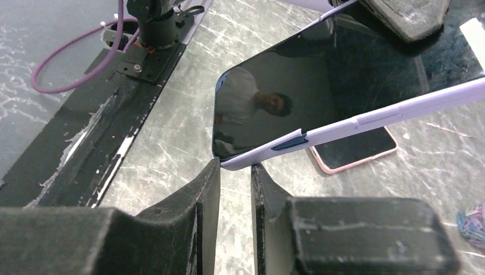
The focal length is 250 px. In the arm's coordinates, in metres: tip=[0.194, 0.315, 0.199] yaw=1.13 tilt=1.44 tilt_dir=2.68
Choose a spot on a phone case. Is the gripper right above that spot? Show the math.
Phone case: at (455, 95)
Going straight down, the gripper lands at: (237, 167)
Error right in the image ≈ 0.069 m
Error up in the image ≈ -0.004 m
Image right, in the arm's axes = (cos(yaw), sin(yaw)) = (cos(1.13), sin(1.13)) = (0.427, 0.904)
Image up, in the arm's axes = (-sin(yaw), cos(yaw)) = (-0.904, 0.427)
Move = error right × image right + error up × image up = 0.069 × (0.427, 0.904) + (-0.004) × (-0.904, 0.427) = (0.033, 0.061) m
New position = tip + move = (0.194, 0.315) + (0.033, 0.061) = (0.227, 0.376) m
Distance to move = √(0.033² + 0.061²) = 0.069 m
Lined up (within 0.02 m)? 0.069 ≥ 0.02, so no
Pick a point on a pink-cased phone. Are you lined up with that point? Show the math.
Pink-cased phone: at (329, 171)
Going straight down, the gripper lands at: (237, 167)
Error right in the image ≈ 0.159 m
Error up in the image ≈ 0.093 m
Image right, in the arm's axes = (cos(yaw), sin(yaw)) = (cos(1.13), sin(1.13)) = (0.427, 0.904)
Image up, in the arm's axes = (-sin(yaw), cos(yaw)) = (-0.904, 0.427)
Move = error right × image right + error up × image up = 0.159 × (0.427, 0.904) + 0.093 × (-0.904, 0.427) = (-0.016, 0.183) m
New position = tip + move = (0.194, 0.315) + (-0.016, 0.183) = (0.178, 0.498) m
Distance to move = √((-0.016)² + 0.183²) = 0.184 m
Lined up (within 0.02 m)? 0.184 ≥ 0.02, so no
